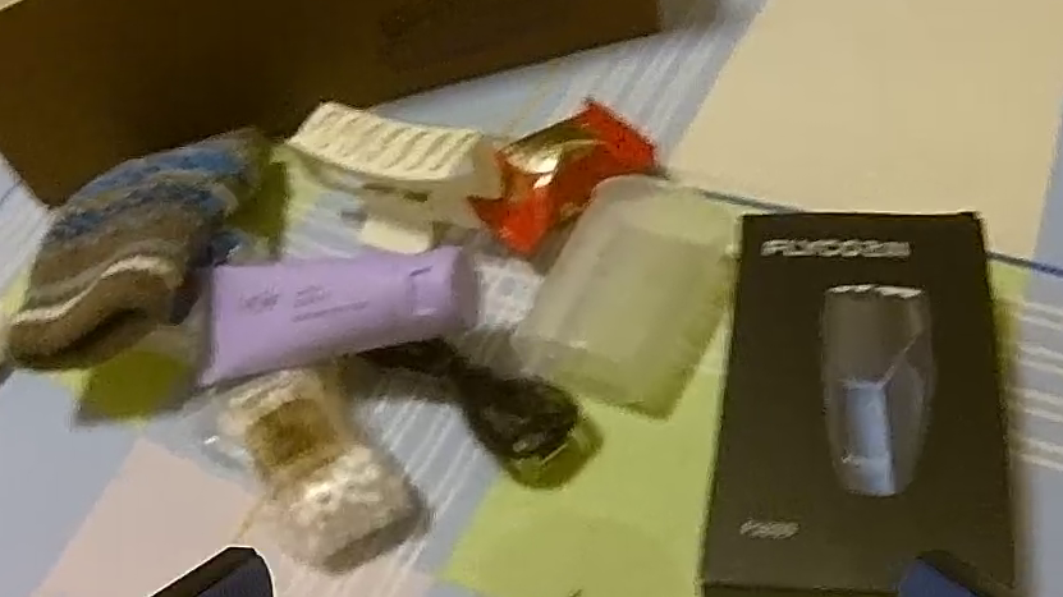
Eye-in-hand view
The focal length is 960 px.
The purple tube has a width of 1.3 inches.
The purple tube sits 12.6 inches from the camera.
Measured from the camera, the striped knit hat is 12.9 inches away.
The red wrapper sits 14.1 inches from the camera.
